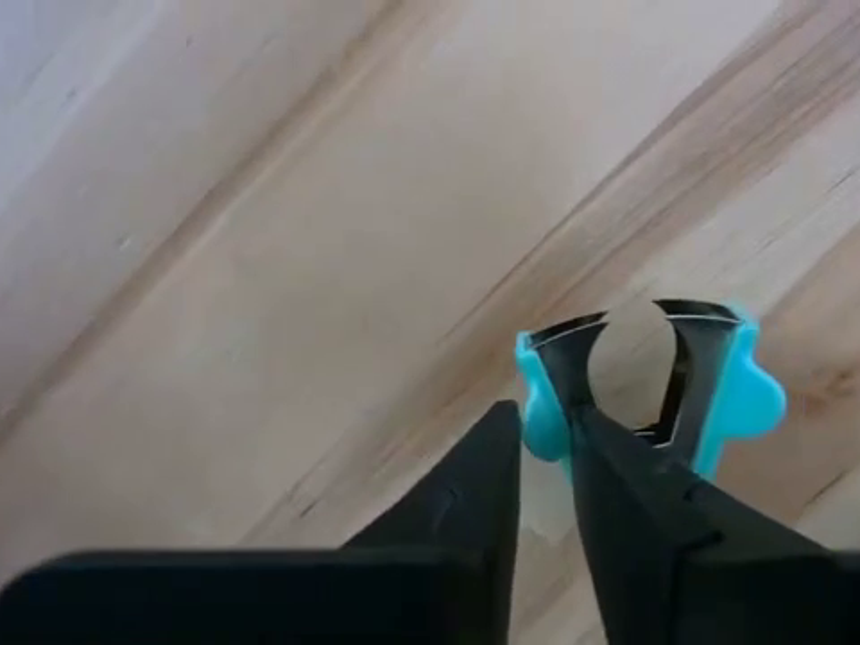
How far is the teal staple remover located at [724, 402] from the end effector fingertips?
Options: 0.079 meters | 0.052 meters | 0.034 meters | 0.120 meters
0.034 meters
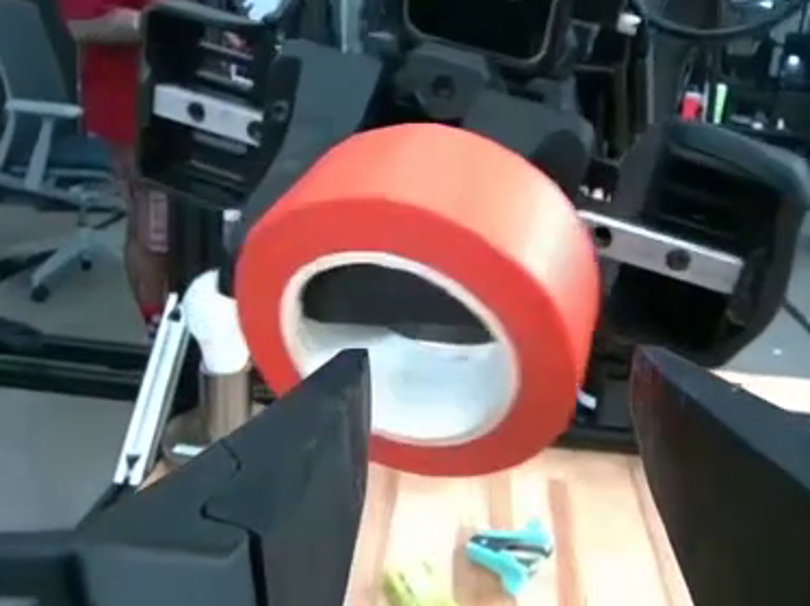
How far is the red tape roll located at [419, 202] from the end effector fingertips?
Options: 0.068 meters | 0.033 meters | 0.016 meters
0.033 meters
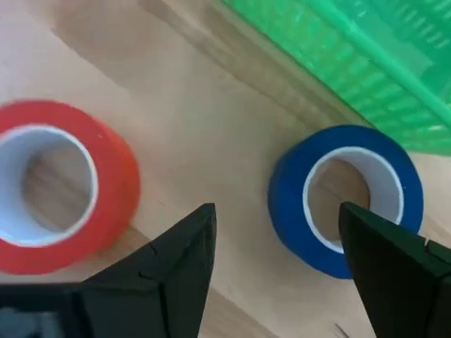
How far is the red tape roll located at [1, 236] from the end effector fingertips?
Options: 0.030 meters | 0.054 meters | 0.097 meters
0.097 meters
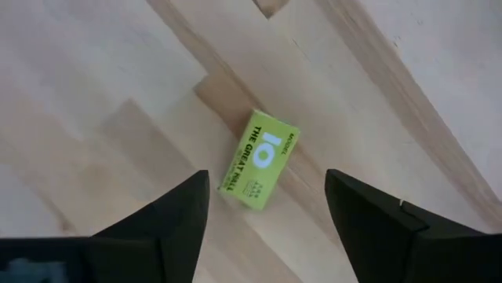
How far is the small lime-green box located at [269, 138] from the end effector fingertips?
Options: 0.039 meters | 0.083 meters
0.039 meters
